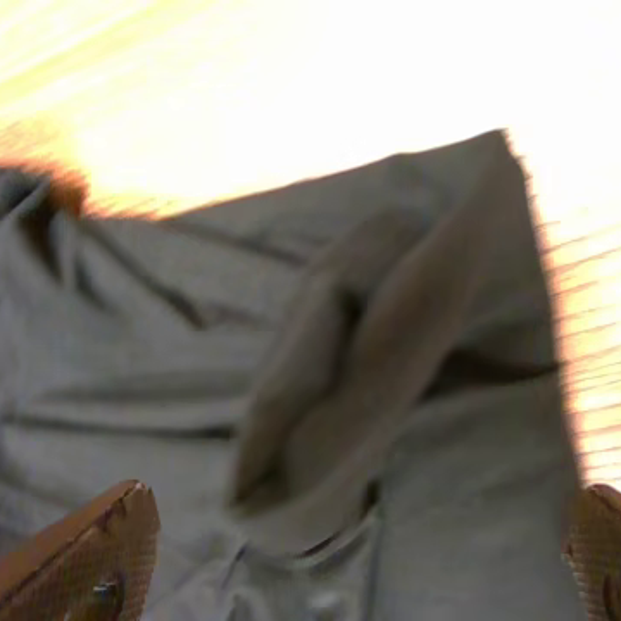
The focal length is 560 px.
Quick check: fingertips to the dark fabric @ <273, 352>, along the approach axis, how far? Round it.
0.14 m
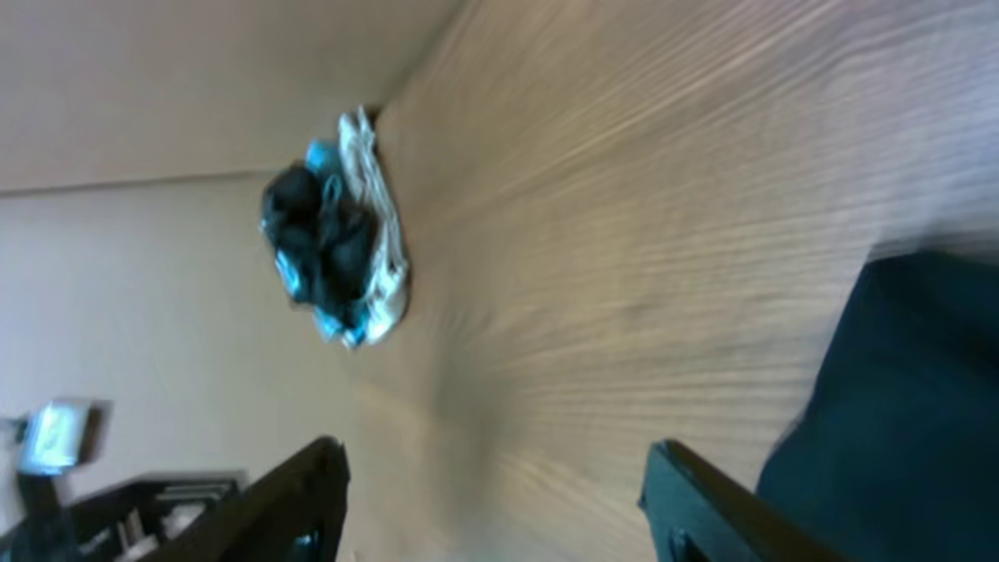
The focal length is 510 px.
Quick check: fingertips to the dark fabric @ <882, 469>, along the approach axis, how far? Round it.
0.07 m
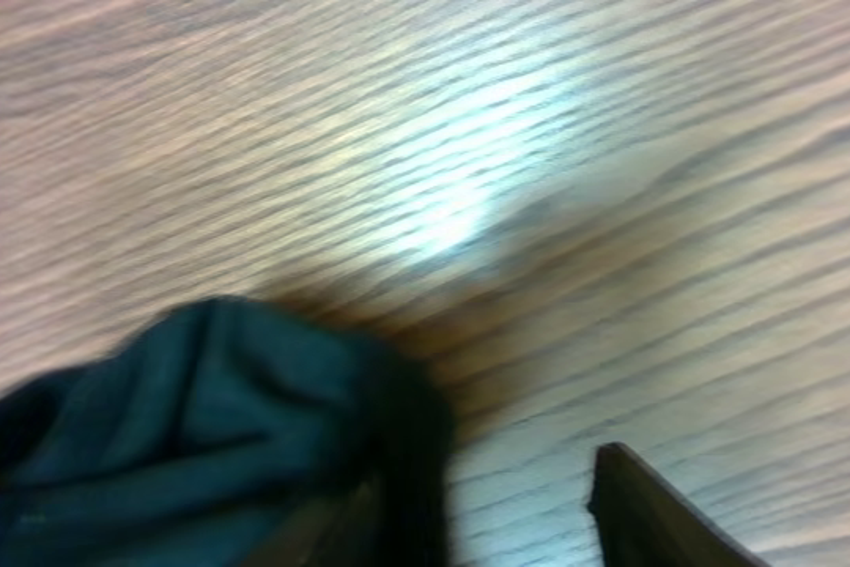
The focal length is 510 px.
Quick check: fingertips to the dark fabric @ <169, 443>, along the approach axis, how far? Round it.
0.04 m
